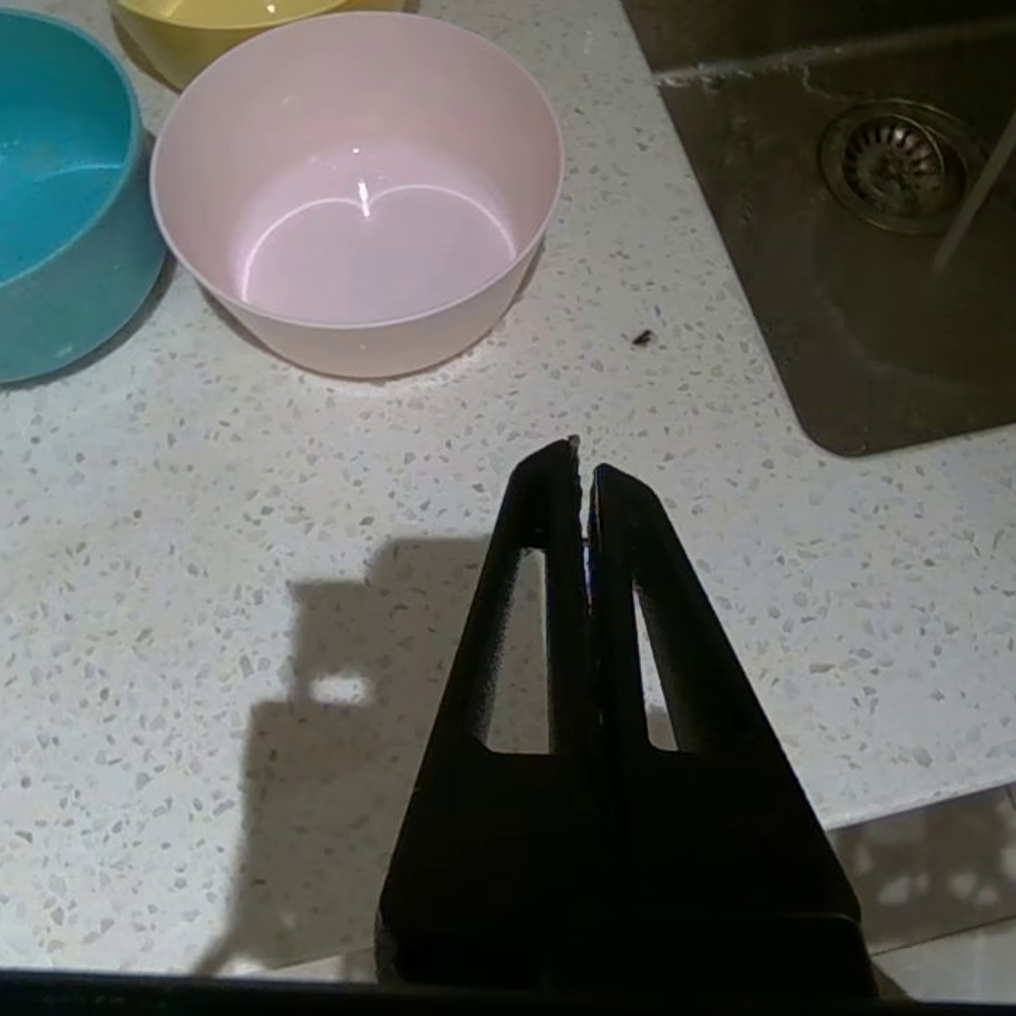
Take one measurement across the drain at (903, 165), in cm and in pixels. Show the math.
Physical size ≈ 9.4 cm
Opposite edges: (830, 125), (961, 197)
Size in pixels = √((961 - 830)² + (197 - 125)²) = 149 px
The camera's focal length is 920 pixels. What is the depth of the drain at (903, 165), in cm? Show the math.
Distance from the camera = focal length × physical size / size in pixels = 920 × 9.4 / 149 = 58.0 cm
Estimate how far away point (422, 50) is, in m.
0.294
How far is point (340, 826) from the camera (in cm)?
23.1
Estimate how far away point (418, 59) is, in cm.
29.5
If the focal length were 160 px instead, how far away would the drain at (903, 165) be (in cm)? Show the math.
Distance from the camera = focal length × physical size / size in pixels = 160 × 9.4 / 149 = 10.1 cm
